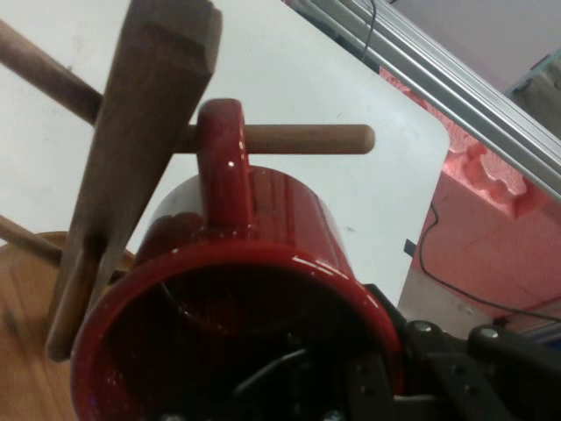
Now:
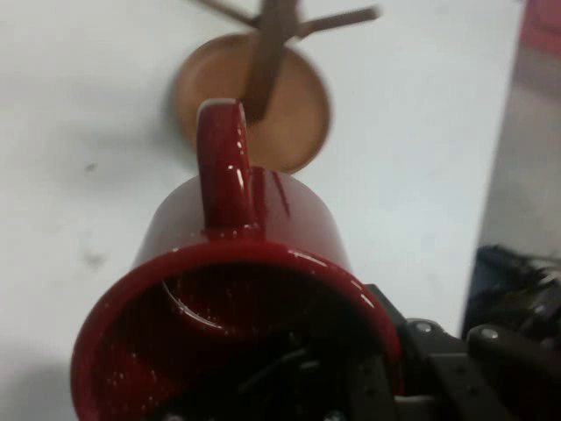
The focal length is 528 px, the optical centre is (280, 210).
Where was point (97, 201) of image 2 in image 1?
out of view
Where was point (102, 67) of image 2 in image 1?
out of view
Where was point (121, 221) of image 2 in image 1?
out of view
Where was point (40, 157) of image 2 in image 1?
out of view
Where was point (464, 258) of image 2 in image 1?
out of view
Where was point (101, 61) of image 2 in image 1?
out of view
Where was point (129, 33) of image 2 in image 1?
out of view
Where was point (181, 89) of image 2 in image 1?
out of view
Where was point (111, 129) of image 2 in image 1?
out of view
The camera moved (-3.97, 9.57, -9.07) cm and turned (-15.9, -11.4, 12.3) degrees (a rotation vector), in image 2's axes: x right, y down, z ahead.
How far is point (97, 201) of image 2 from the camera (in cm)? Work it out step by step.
In image 1: out of view, so can't triangulate
Depth by eye ≈ 45.9 cm
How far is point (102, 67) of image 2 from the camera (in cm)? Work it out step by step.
In image 1: out of view, so can't triangulate
Depth by eye ≈ 49.2 cm
